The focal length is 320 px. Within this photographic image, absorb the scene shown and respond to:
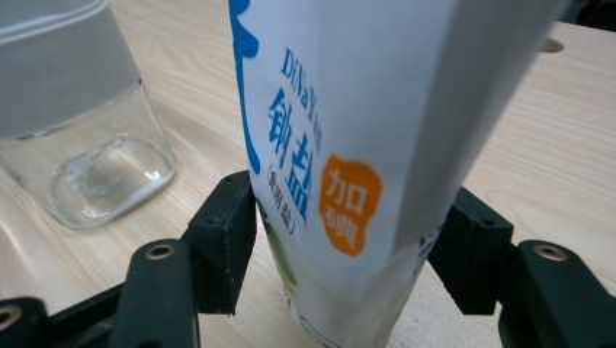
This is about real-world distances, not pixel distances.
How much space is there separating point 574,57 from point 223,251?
1.334 feet

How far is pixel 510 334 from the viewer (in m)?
0.06

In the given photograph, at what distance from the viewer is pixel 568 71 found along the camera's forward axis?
0.979 ft

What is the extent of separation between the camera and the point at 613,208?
0.601 ft

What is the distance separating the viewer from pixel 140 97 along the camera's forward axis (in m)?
0.16

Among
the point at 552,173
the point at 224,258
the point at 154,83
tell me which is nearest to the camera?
the point at 224,258

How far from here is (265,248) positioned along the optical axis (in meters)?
0.17

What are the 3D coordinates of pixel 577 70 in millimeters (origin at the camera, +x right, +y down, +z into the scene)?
(258, -99, 300)

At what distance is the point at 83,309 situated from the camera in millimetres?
59

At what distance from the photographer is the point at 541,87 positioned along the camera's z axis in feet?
0.91

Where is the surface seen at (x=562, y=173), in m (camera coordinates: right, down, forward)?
(0.166, 0.000, 0.203)

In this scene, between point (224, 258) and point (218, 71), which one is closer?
point (224, 258)

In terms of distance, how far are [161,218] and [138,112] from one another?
0.06m

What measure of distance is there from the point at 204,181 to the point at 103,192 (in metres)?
0.06

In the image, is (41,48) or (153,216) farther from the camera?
(153,216)

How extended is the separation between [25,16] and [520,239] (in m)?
0.24

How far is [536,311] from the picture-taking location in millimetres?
53

